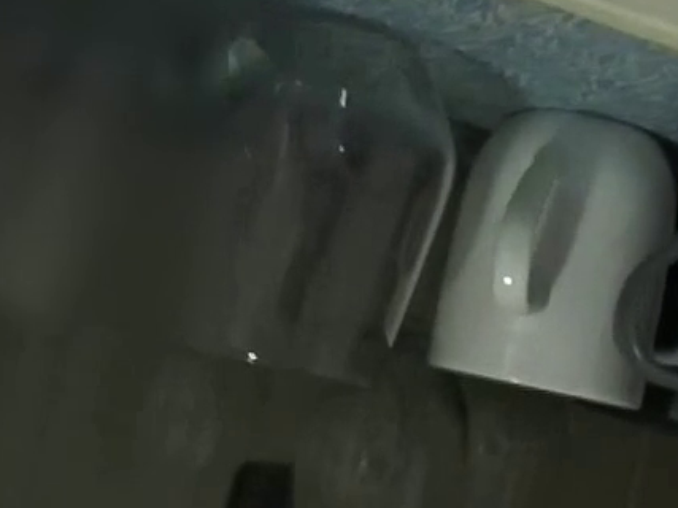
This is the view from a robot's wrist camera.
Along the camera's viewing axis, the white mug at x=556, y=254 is 0.403 metres out.
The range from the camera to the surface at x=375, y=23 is 0.366 metres.
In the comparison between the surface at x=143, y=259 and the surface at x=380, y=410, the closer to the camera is the surface at x=143, y=259.
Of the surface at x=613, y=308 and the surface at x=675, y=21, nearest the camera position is the surface at x=675, y=21.
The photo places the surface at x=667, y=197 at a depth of 0.428 metres.
